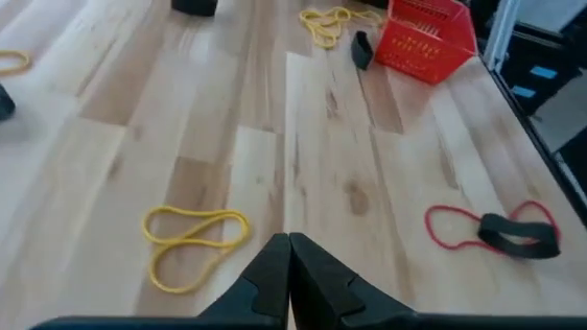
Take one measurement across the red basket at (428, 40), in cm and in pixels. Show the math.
True size ≈ 11.2 cm
Edges: (385, 25), (475, 51)
Size in the image = √((475 − 385)² + (51 − 25)²) = 94 px
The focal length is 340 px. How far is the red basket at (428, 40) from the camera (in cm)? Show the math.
Depth = focal length × true size / size in the image = 340 × 11.2 / 94 = 40.5 cm
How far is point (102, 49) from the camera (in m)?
0.319
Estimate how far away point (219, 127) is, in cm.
29.5
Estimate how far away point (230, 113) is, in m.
0.309
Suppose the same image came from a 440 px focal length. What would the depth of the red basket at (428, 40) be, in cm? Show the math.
Depth = focal length × true size / size in the image = 440 × 11.2 / 94 = 52.4 cm
